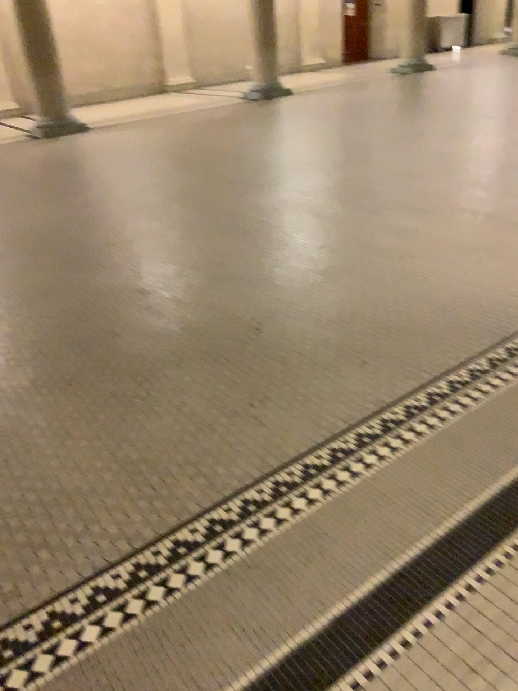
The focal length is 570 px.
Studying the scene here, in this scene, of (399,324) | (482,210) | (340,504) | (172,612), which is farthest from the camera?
(482,210)

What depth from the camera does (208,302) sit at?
3117mm

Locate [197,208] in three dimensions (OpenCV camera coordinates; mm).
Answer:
(-497, -1061, 4676)

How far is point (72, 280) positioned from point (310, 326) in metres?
1.63

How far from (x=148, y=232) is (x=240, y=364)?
2.08 meters

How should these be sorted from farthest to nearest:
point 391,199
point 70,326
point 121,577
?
1. point 391,199
2. point 70,326
3. point 121,577

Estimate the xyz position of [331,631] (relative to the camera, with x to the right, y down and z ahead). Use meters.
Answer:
(0.18, 0.72, 1.40)

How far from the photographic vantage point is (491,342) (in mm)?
2520

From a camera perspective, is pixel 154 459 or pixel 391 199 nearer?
pixel 154 459

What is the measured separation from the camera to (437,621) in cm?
139

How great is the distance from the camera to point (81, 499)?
1866 mm

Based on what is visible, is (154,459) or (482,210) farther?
(482,210)

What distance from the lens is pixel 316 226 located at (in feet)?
13.5

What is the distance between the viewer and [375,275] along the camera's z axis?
3277 millimetres

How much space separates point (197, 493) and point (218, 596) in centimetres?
40

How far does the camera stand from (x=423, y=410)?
2.14 m

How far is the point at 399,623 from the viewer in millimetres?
1395

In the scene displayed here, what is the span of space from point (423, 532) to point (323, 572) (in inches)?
12.4

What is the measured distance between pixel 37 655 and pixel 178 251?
2810 millimetres

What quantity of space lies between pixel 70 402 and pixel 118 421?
28cm

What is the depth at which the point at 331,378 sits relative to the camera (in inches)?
93.3

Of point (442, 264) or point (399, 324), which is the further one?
point (442, 264)

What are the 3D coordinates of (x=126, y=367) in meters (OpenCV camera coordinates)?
(-0.59, 0.13, 2.60)
